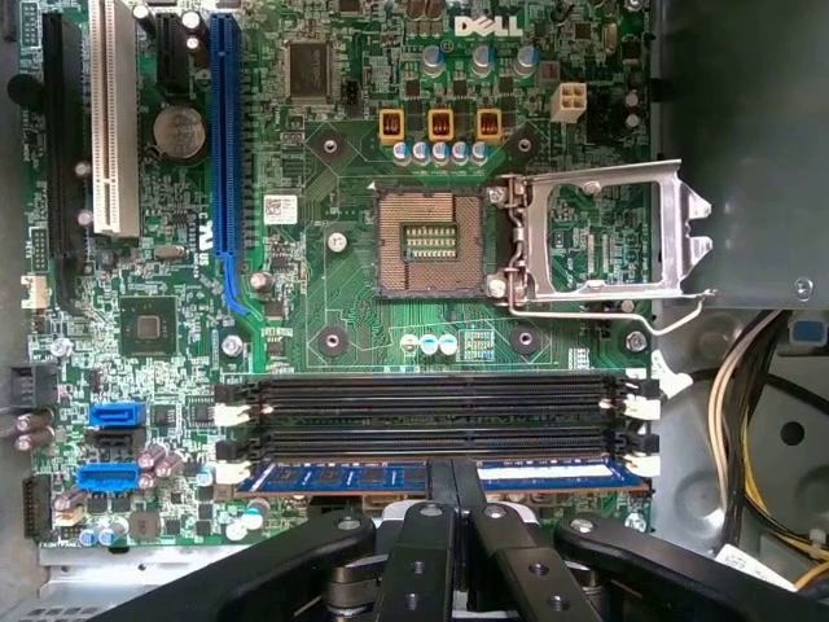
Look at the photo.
(1) How far is the green motherboard at (325, 298) from the processor socket at (434, 241)? (in mm) Digits only.
Solution: 48
(2) What would you say the width of the processor socket at (434, 241) is? (in mm) Digits only.
Solution: 39
(3) What is the distance between the camera and the green motherboard at (325, 298)? (in mm) Digits only.
Solution: 200
(4) what depth is the ram at (343, 476) at
(in mm) Digits only.
Solution: 182
